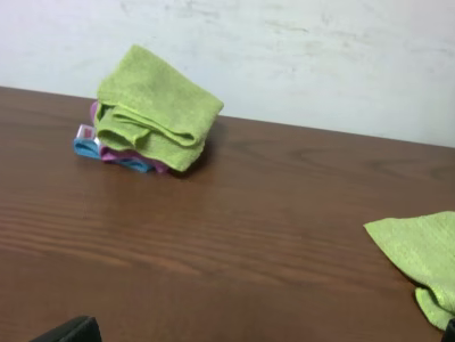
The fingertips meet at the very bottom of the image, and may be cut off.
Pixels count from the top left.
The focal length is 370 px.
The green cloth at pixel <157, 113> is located 14.1 inches from the end effector's fingertips.
